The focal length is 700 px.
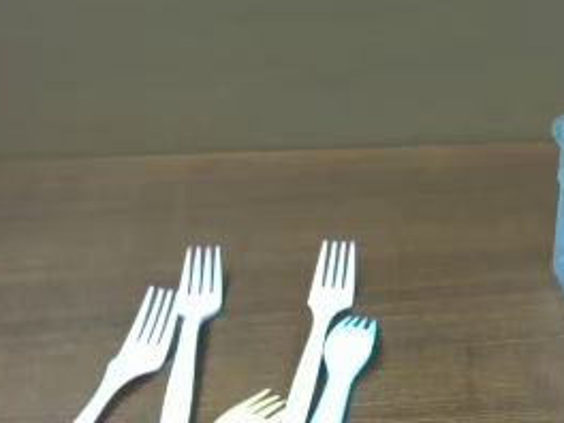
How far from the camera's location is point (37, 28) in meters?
0.586

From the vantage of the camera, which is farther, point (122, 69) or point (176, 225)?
point (122, 69)

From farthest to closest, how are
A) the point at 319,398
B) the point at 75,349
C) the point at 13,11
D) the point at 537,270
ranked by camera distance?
the point at 13,11, the point at 537,270, the point at 75,349, the point at 319,398

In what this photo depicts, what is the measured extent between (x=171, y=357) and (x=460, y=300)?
172mm

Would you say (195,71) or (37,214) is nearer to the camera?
(37,214)

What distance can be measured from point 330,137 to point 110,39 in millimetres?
200

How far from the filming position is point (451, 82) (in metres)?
0.589

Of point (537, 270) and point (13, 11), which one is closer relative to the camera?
point (537, 270)

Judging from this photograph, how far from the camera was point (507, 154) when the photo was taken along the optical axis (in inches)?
22.99

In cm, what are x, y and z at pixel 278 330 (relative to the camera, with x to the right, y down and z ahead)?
(-0.1, 6.8, 40.2)

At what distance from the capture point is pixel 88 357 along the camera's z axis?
1.291 ft

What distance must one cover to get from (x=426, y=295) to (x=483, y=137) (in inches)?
9.76

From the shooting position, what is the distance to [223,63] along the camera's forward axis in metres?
0.593

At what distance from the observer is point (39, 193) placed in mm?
582

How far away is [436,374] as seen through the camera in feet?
1.170

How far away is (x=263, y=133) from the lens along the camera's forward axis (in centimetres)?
62.2

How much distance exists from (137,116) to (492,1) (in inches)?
12.40

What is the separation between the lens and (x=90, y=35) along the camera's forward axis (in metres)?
0.587

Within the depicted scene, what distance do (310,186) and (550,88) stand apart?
230mm

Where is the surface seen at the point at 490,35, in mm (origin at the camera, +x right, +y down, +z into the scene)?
(174, -147, 568)

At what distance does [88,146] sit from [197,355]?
30.9cm

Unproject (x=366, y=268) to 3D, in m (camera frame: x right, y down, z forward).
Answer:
(0.056, 0.037, 0.451)

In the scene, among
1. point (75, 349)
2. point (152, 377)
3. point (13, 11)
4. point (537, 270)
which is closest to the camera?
point (152, 377)
